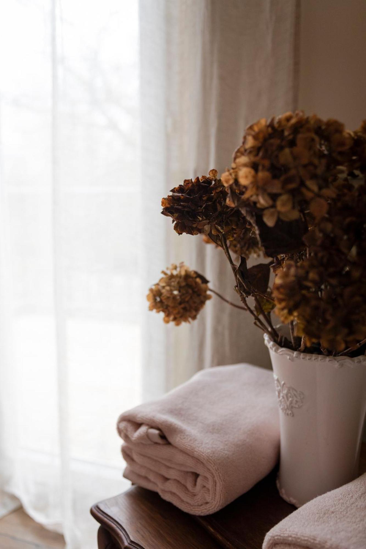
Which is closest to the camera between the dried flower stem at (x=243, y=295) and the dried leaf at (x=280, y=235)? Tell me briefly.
The dried leaf is nearer.
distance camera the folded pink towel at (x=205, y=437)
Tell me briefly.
The camera is 0.914 m from the folded pink towel at (x=205, y=437).
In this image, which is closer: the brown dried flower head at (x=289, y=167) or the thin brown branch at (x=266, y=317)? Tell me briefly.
Closer: the brown dried flower head
